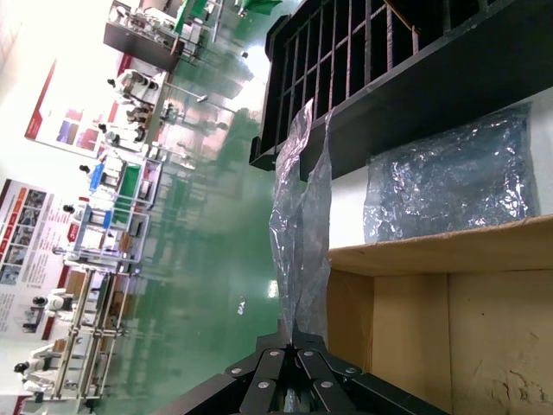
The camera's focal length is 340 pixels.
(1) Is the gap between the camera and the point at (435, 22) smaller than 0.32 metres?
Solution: No.
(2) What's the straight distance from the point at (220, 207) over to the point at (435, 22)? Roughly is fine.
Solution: 3.3 metres.
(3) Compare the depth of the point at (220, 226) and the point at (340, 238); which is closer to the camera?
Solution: The point at (340, 238).
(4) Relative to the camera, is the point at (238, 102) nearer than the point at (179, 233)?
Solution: Yes.
